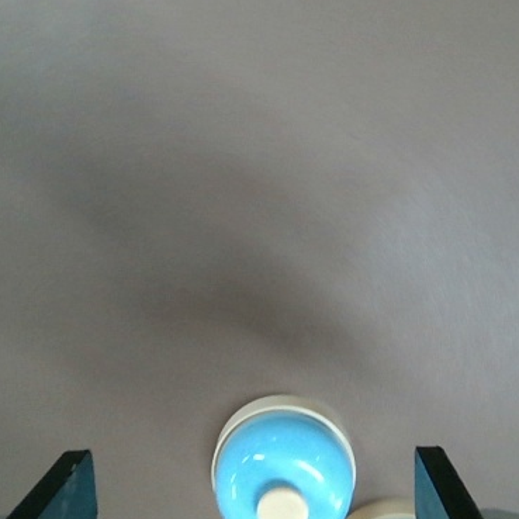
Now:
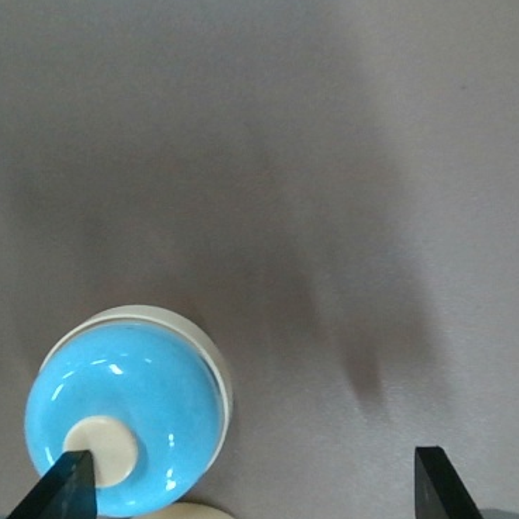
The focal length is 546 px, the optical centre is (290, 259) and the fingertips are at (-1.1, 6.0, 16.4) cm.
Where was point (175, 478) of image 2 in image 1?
[338, 499]
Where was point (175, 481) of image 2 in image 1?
[339, 500]
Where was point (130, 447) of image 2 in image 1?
[299, 497]
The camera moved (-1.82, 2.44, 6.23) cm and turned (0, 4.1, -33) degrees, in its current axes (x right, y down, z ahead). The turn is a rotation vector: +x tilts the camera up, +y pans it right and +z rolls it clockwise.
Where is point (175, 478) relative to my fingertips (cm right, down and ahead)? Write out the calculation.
In image 1: (338, 499)
Lens distortion: small
Corrected for the turn = (338, 499) rotated by (0, -4.1, 33) degrees = (162, 477)
Disparity in x = 162 − 175 = -13 px
Pixels from centre = 162 − 290 = -128 px
Depth = (focal length × move right − pixels from centre × move ahead) ÷ disparity = (546 × (-1.82) − (-128) × 6.23) ÷ (-13) = (-993.72 − (-797.44)) ÷ (-13) = -196.28 ÷ (-13) = 15.1 cm
Right of the camera = (x − centre x) × depth ÷ focal length = (175 − 290) × 15.1 ÷ 546 = -3.2 cm
Down from the camera = (y − centre y) × depth ÷ focal length = (478 − 259) × 15.1 ÷ 546 = 6.1 cm
Offset = (right, down, depth) − fingertips = (-3.2, 6.1, 15.1) − (-1.1, 6.0, 16.4) = (-2.1, 0.1, -1.3) cm
Between the fingers? maybe
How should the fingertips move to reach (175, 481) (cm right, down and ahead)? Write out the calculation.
In image 1: (339, 500)
Lens distortion: small
Corrected for the turn = (339, 500) rotated by (0, -4.1, 33) degrees = (162, 478)
Disparity in x = 162 − 175 = -13 px
Pixels from centre = 162 − 290 = -128 px
Depth = (focal length × move right − pixels from centre × move ahead) ÷ disparity = (546 × (-1.82) − (-128) × 6.23) ÷ (-13) = (-993.72 − (-797.44)) ÷ (-13) = -196.28 ÷ (-13) = 15.1 cm
Right of the camera = (x − centre x) × depth ÷ focal length = (175 − 290) × 15.1 ÷ 546 = -3.2 cm
Down from the camera = (y − centre y) × depth ÷ focal length = (481 − 259) × 15.1 ÷ 546 = 6.1 cm
Offset = (right, down, depth) − fingertips = (-3.2, 6.1, 15.1) − (-1.1, 6.0, 16.4) = (-2.1, 0.1, -1.3) cm
Between the fingers? maybe
